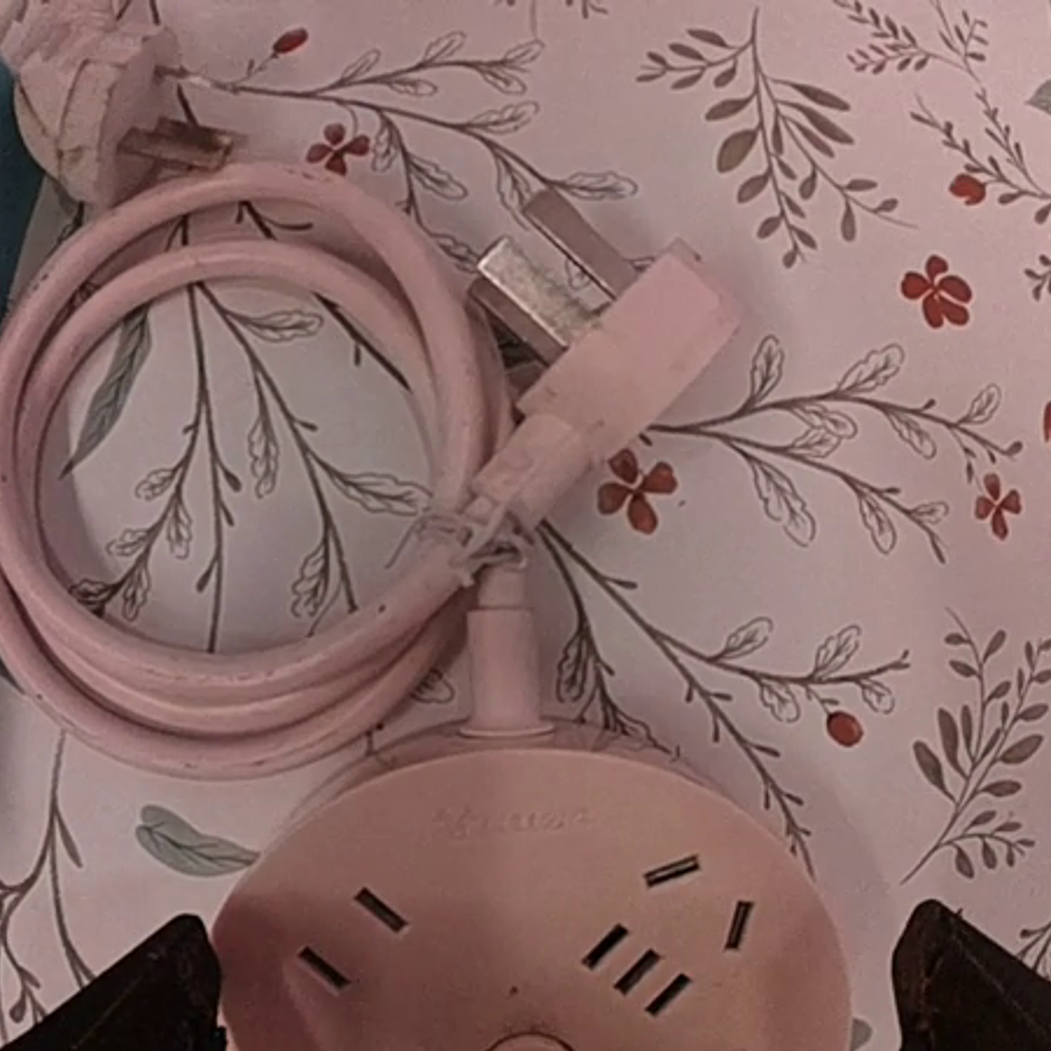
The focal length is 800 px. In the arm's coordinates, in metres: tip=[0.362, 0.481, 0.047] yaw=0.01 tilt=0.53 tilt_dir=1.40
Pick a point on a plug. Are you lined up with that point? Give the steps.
Plug: pixel (624, 360)
Spot straight below the gripper: (551, 946)
Offset right in the picture ≈ 0.011 m
Offset up in the picture ≈ 0.080 m
Picture right, in the arm's axes = (cos(yaw), sin(yaw)) = (cos(0.01), sin(0.01)) = (1.000, 0.010)
Picture up, in the arm's axes = (-sin(yaw), cos(yaw)) = (-0.010, 1.000)
Move = offset right × picture right + offset up × picture up = 0.011 × (1.000, 0.010) + 0.080 × (-0.010, 1.000) = (0.010, 0.080) m
Goal = tip + move = (0.362, 0.481) + (0.010, 0.080) = (0.372, 0.561) m
Length of the move = √(0.010² + 0.080²) = 0.081 m
Lined up (within 0.02 m)? 0.081 ≥ 0.02, so no
